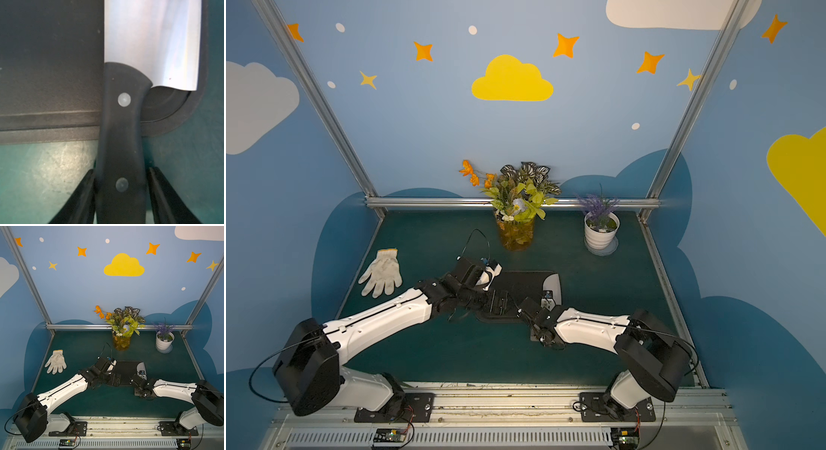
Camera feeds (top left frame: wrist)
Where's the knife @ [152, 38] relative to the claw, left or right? right
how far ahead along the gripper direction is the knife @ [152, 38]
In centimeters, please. 3.8
